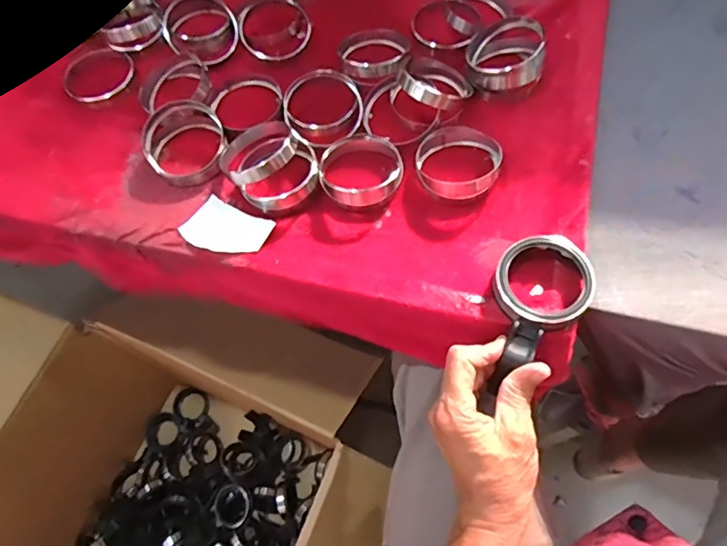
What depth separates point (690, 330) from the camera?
391 mm

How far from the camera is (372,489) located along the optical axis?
0.700 m

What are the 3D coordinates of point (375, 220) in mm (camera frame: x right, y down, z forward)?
(10, -45, 435)

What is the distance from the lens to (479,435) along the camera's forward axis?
34.8 centimetres

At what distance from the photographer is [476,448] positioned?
0.344 m

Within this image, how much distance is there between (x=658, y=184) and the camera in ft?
1.457

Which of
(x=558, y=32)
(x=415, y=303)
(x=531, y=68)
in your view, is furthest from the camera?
(x=558, y=32)

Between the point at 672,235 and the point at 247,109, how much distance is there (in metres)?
0.395

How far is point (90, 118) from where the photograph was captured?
0.504 m

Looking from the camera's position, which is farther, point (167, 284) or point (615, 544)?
point (167, 284)

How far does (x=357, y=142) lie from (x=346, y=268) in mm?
114

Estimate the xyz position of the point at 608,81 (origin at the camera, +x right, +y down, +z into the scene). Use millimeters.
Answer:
(235, -183, 487)

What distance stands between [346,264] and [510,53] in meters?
0.265

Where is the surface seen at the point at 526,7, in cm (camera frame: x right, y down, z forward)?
(17.1, -27.8, 53.1)

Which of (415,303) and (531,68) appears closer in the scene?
(415,303)

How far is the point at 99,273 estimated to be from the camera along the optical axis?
0.504 metres

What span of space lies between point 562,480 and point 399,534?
66.2 centimetres

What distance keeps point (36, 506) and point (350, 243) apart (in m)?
0.883

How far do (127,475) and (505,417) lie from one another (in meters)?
0.924

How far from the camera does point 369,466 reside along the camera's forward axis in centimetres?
70.8

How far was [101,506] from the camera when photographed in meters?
0.965

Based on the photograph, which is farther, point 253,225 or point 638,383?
point 638,383

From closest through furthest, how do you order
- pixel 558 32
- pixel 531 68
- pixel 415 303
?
pixel 415 303
pixel 531 68
pixel 558 32
